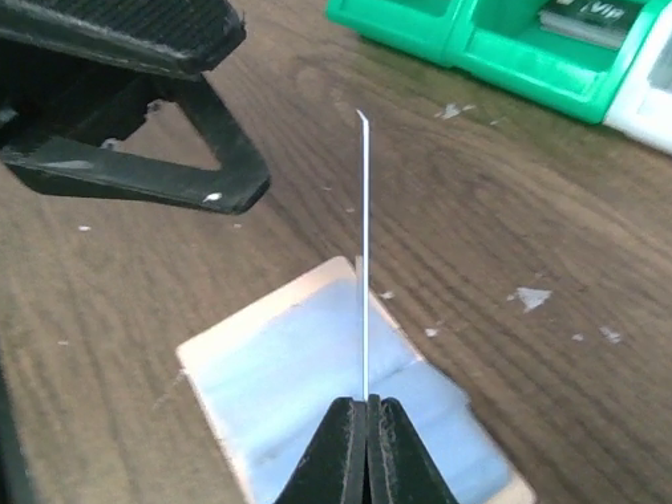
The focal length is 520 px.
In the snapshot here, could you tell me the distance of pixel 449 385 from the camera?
244mm

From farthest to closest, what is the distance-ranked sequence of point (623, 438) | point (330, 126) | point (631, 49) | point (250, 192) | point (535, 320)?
1. point (330, 126)
2. point (631, 49)
3. point (535, 320)
4. point (623, 438)
5. point (250, 192)

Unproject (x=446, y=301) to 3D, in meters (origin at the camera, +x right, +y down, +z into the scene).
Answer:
(0.060, 0.027, 0.280)

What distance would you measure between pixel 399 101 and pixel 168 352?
0.794 ft

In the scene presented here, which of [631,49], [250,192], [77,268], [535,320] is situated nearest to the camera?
[250,192]

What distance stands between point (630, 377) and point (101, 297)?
0.292m

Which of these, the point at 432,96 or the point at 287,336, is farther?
the point at 432,96

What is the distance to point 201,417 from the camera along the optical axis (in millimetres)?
261

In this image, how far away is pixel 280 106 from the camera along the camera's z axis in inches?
15.95

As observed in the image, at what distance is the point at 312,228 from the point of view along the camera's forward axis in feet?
1.065

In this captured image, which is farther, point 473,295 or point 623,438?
point 473,295

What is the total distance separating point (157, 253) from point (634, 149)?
1.035ft

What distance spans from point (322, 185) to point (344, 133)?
0.173ft

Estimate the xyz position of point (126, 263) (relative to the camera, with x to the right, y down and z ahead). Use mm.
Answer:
(-131, 7, 329)

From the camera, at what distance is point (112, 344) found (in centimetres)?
29.4

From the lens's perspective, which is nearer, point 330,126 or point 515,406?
point 515,406

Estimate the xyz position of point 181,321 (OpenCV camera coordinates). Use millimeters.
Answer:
(-87, 39, 297)

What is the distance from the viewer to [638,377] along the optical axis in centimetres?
24.1

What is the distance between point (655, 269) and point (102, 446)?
0.989 feet

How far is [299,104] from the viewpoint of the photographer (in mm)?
404

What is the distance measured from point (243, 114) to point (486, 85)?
0.619 ft

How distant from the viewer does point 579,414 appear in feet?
0.770

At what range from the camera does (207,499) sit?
9.32 inches
